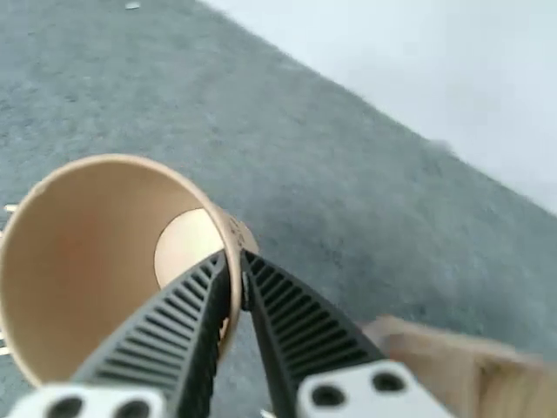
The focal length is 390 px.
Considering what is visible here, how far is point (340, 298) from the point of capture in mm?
358

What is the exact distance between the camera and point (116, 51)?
385 mm

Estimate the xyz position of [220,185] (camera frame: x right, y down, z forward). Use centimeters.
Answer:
(-4.6, -1.9, 36.7)

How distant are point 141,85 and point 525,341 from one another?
17.45 inches

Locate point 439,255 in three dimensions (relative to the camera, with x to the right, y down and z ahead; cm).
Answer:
(16.3, 4.8, 38.2)

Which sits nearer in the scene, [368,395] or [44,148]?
[368,395]

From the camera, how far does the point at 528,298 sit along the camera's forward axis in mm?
388

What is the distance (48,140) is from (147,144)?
87 millimetres

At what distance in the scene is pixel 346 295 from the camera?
1.178ft

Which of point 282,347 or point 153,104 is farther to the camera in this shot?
point 153,104

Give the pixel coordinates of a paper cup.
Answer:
(88, 252)

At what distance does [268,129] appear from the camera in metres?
0.388

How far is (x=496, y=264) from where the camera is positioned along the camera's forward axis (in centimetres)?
38.9

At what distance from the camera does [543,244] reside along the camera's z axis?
1.320ft

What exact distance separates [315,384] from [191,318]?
1.45 inches

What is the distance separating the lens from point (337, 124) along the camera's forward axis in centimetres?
39.7

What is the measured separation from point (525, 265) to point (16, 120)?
1.646 feet
